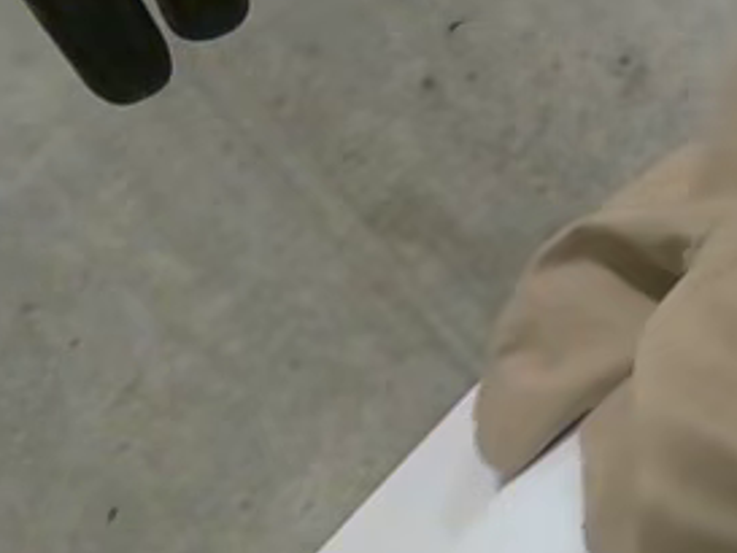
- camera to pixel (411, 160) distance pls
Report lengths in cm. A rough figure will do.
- 65 cm
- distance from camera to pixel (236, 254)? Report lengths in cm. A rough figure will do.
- 63 cm
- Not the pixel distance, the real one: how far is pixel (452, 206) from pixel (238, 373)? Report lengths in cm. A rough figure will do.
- 16 cm
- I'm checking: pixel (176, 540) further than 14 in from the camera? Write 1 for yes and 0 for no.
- 1
